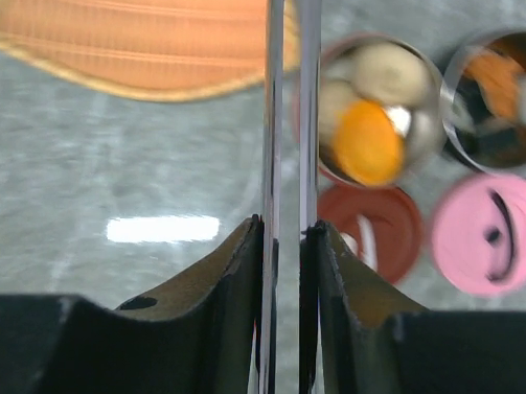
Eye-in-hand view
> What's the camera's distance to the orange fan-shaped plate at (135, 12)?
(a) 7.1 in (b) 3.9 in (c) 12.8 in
(c) 12.8 in
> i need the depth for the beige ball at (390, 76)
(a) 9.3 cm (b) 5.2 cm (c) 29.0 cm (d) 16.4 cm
(c) 29.0 cm
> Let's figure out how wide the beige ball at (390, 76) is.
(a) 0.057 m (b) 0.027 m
(a) 0.057 m
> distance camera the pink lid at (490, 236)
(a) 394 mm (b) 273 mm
(a) 394 mm
